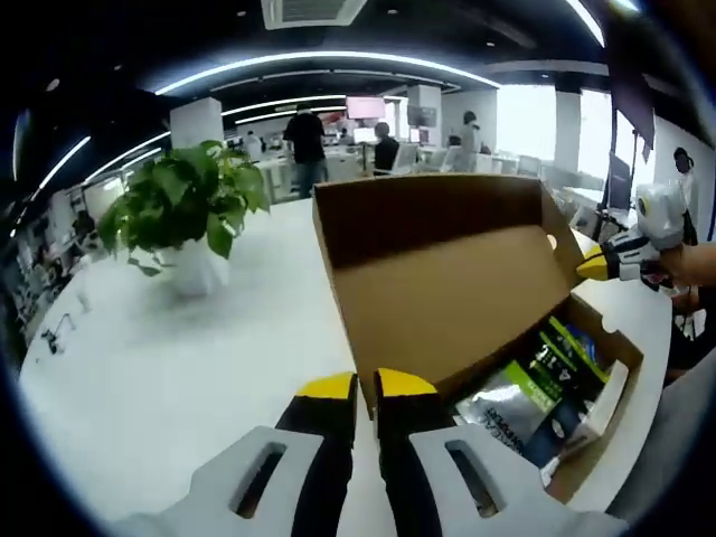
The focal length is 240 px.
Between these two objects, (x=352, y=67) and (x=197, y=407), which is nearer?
(x=197, y=407)

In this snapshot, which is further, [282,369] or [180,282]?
[180,282]

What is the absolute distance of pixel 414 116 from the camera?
10.273ft

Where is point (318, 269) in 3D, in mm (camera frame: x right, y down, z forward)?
(-99, 5, 473)

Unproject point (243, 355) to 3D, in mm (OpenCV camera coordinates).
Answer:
(-175, 125, 285)

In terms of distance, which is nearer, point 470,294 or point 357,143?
point 470,294

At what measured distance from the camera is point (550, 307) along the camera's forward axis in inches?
8.48

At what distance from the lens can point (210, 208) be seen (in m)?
0.325

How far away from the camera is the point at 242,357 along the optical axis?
0.281 m

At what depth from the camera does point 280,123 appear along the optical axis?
523.4 centimetres

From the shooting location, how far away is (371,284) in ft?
0.715

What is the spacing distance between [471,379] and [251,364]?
0.884 ft

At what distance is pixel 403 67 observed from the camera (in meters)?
3.834

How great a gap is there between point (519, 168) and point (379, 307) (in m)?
5.103

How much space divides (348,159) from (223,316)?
115.15 inches

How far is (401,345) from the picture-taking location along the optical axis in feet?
0.617

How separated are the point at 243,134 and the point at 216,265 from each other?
21.516 ft

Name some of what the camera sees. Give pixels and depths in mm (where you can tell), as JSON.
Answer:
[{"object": "potted green plant", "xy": [185, 207], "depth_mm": 280}, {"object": "brown cardboard shoe box", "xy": [448, 291], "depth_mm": 220}, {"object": "white table", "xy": [168, 358]}]
